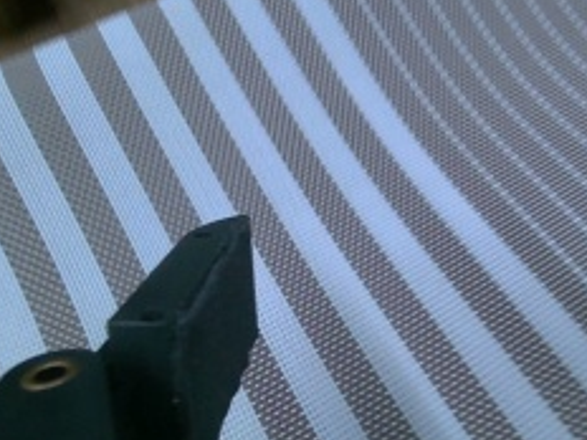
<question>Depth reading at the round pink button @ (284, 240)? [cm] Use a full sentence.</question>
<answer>The camera can't see the round pink button from here.</answer>
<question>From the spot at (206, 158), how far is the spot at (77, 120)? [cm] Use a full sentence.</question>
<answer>Taking depth into account, the spot at (206, 158) and the spot at (77, 120) are 4.4 cm apart.</answer>
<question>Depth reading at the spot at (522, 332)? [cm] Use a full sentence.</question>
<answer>The depth of the spot at (522, 332) is 15.3 cm.</answer>
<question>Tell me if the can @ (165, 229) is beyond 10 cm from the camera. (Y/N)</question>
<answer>I don't see any can in this image.</answer>
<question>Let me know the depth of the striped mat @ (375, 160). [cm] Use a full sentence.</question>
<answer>Along the camera's viewing axis, the striped mat @ (375, 160) is 19.1 cm out.</answer>
